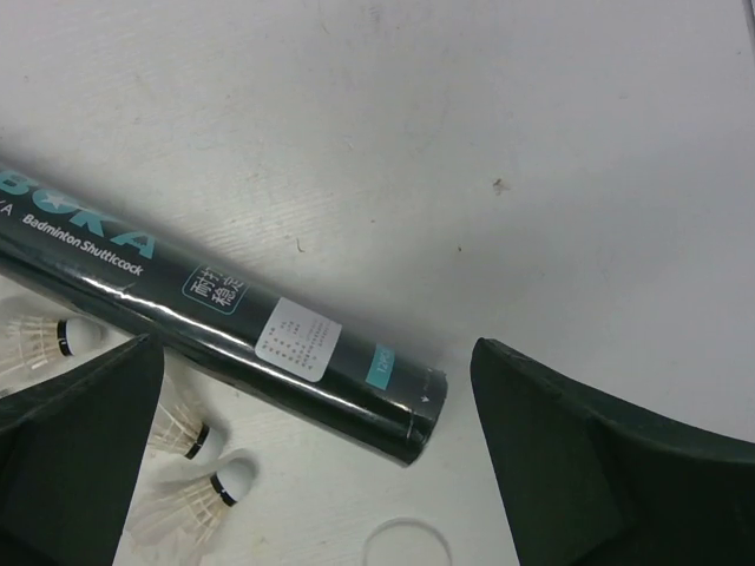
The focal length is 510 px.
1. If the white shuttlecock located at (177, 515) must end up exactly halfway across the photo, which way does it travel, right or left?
Right
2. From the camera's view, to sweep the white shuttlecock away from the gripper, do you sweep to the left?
Yes
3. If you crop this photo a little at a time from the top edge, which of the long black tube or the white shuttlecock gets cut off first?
The long black tube
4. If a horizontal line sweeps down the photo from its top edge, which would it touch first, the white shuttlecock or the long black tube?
The long black tube
